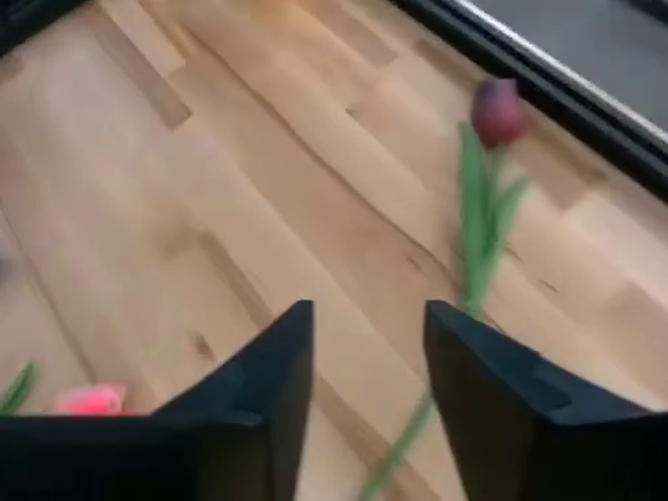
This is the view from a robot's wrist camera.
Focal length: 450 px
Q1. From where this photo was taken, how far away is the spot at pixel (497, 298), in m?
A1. 0.268 m

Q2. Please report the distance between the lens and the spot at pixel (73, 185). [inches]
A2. 13.9 in

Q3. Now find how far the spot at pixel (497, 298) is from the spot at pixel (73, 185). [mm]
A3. 324 mm

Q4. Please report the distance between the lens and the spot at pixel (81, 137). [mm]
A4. 372 mm

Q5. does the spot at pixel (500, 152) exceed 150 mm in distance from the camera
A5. Yep

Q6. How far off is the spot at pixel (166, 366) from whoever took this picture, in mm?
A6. 287 mm

